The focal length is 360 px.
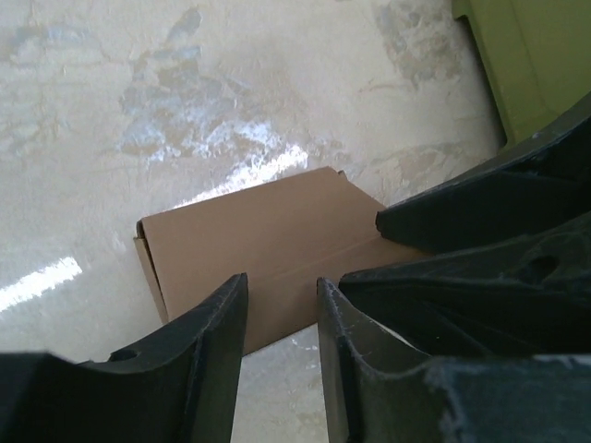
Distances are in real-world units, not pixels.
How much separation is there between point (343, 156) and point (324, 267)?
133 millimetres

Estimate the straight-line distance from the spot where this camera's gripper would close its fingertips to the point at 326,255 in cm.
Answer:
3.3

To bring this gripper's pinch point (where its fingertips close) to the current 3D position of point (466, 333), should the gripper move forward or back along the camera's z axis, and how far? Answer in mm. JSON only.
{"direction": "back", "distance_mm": 37}

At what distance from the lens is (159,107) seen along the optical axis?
9.23 inches

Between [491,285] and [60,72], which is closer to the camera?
[491,285]

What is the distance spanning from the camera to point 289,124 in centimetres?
26.4

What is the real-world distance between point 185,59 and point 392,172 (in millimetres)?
175

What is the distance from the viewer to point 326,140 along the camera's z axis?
0.895ft

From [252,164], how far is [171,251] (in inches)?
3.81

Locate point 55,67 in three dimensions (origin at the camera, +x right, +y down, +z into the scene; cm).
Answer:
(-15.0, -9.5, 21.7)

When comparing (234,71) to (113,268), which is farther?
(234,71)

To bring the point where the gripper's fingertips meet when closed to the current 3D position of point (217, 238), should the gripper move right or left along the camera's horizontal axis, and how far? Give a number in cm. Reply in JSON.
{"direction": "left", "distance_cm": 3.5}

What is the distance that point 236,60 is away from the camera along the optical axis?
0.842 feet

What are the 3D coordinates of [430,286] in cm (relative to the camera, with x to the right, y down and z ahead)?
(3.9, 1.9, 10.9)

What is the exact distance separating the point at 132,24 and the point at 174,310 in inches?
7.75

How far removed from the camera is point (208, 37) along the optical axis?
252 millimetres

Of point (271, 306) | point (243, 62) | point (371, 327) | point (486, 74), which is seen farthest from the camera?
point (486, 74)

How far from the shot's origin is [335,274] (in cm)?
16.5

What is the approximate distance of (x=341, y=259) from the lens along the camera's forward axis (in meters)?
0.169

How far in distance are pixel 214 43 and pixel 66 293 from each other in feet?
0.620

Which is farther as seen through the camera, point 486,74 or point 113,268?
point 486,74

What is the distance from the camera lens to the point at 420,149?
0.990 feet

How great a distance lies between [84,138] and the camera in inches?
8.55

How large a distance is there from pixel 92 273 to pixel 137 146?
8.2cm

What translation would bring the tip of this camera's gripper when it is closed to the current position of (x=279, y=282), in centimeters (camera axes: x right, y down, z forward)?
(-0.2, 0.2, 1.4)

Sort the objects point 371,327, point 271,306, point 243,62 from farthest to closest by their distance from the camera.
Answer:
point 243,62 > point 271,306 > point 371,327

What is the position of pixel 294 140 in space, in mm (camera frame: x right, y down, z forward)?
(-5, -61, 264)
